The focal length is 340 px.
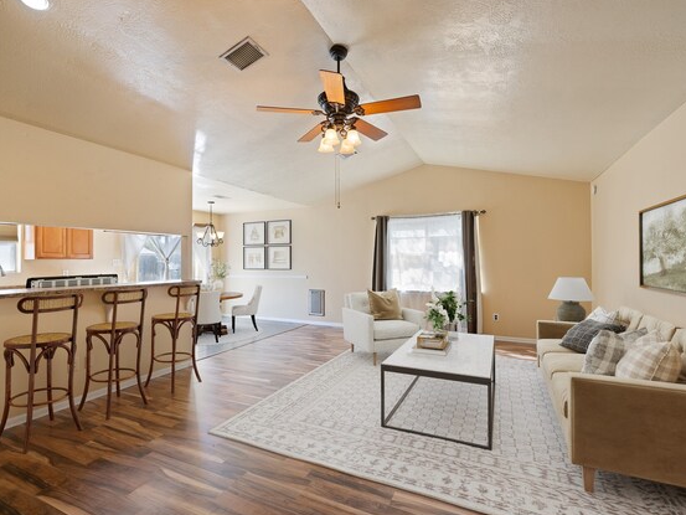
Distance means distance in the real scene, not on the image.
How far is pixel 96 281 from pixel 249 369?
1886 mm

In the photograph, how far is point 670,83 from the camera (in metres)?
2.32

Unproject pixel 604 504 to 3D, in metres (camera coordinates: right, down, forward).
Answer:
(1.38, 1.31, 1.86)

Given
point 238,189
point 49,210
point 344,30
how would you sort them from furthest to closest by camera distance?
point 238,189 → point 49,210 → point 344,30

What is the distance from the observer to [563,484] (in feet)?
6.58

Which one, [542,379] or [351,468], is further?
[542,379]

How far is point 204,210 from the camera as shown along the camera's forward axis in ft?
24.5

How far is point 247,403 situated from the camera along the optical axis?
310cm

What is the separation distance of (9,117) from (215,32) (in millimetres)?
1863

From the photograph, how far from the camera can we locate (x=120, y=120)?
2914mm

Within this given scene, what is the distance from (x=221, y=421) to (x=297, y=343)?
8.53 ft

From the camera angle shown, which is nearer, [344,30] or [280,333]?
[344,30]

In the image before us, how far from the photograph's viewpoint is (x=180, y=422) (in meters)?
2.74

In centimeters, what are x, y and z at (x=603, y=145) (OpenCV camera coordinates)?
(265, -114, 356)

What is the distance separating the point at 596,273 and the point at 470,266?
1.62m

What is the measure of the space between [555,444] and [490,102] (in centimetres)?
276

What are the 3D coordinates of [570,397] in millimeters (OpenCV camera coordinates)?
(1296, 804, 1997)

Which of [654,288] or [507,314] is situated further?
[507,314]

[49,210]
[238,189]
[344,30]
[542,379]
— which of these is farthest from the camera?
[238,189]

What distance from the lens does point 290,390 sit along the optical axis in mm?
3395

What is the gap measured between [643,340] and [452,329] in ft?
10.1

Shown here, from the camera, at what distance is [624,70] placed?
2223 mm

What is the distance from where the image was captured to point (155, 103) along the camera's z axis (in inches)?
110
